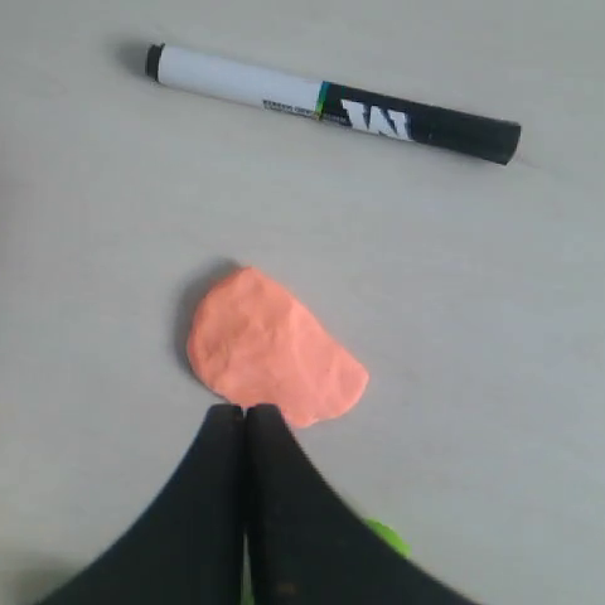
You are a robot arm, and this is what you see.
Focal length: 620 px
Which gripper-frame move puts the fingers right at the marker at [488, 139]? [metres] Answer: 0.094m right, 0.040m up and 0.136m forward to reach the marker.
How far is the clay at [259, 349] displaced sideways from the gripper fingers? [metres] Answer: 0.008m right.
how far forward must the claw go to be level with the clay at [259, 349]
[metres] Answer: 0.114m in the pointing direction.
